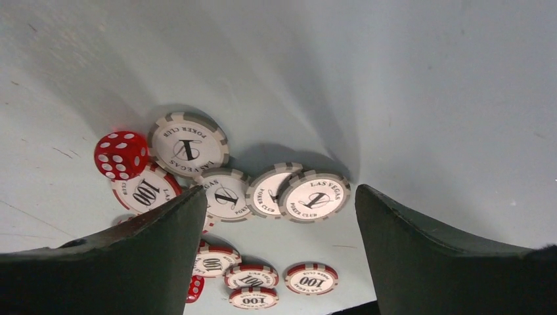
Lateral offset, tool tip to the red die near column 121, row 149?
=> Close to 7.1 cm to the left.
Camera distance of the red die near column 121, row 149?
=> I'd estimate 12.7 cm.
